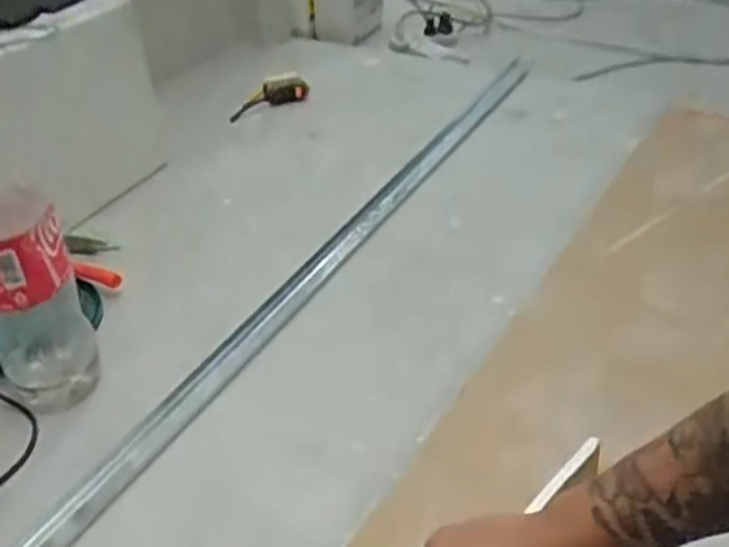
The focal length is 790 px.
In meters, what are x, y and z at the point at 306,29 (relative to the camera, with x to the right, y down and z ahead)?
(-0.150, -0.630, 2.031)

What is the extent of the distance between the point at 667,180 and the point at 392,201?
41.2cm

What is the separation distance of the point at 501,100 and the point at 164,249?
0.63m

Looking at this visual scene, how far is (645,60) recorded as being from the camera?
5.540 ft

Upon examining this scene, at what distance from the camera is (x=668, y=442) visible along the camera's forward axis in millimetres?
452

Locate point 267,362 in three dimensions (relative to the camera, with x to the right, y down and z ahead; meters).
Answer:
(-0.121, 0.111, 0.984)

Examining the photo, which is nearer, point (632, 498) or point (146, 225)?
point (632, 498)

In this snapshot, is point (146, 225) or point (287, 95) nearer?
point (146, 225)

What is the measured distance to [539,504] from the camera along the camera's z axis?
0.57m

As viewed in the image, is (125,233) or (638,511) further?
(125,233)

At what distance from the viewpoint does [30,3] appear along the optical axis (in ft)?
3.96

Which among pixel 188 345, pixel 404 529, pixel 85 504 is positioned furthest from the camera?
pixel 188 345

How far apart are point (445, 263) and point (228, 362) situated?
1.111 feet

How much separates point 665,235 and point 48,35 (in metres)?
0.89

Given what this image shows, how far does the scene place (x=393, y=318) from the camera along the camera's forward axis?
103.2cm

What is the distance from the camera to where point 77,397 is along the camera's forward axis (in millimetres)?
913

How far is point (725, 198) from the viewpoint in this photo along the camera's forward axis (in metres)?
1.20

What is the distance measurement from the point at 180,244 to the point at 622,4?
148.0 cm

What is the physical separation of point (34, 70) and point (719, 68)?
1.34m

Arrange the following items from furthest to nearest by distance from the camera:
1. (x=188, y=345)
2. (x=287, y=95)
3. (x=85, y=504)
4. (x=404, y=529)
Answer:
1. (x=287, y=95)
2. (x=188, y=345)
3. (x=85, y=504)
4. (x=404, y=529)

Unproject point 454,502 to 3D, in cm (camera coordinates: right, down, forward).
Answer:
(8.5, 21.5, 75.0)

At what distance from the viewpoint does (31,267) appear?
30.26 inches

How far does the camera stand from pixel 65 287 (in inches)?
33.84
